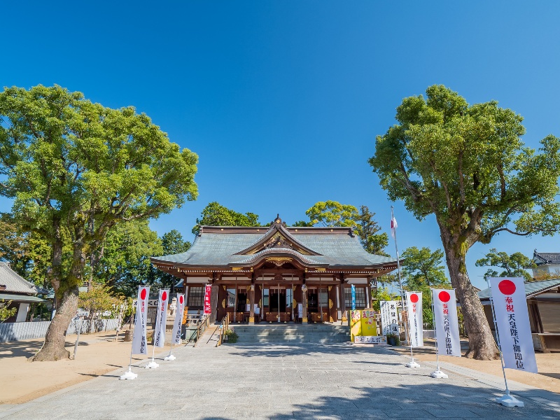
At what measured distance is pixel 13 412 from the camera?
17.5 feet

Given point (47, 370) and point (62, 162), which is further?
point (62, 162)

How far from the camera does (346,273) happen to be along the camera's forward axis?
2006cm

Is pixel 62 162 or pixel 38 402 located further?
pixel 62 162

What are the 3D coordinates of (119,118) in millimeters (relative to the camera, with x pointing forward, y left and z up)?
(12109, 6562, 3731)

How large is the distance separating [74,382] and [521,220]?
1598 centimetres

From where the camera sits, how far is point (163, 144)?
13.0 m

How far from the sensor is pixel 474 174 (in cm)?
1202

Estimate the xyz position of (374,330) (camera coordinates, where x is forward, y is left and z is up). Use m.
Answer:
(15.26, -4.85, -6.21)

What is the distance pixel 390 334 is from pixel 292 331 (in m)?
5.27

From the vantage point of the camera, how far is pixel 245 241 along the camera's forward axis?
83.2ft

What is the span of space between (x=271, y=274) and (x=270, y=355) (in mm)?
7803

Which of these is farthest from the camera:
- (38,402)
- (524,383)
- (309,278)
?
(309,278)

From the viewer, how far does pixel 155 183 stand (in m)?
12.3

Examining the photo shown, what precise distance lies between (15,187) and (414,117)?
16.9m

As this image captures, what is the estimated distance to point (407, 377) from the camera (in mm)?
8078

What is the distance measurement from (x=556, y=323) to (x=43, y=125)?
78.1 feet

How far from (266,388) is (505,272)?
4438cm

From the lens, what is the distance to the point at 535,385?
7453 millimetres

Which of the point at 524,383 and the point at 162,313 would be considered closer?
the point at 524,383

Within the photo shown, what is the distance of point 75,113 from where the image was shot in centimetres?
1141

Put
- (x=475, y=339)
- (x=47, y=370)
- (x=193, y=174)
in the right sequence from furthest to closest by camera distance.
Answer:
(x=193, y=174)
(x=475, y=339)
(x=47, y=370)

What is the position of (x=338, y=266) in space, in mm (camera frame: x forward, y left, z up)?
(19359, -3817, -3680)
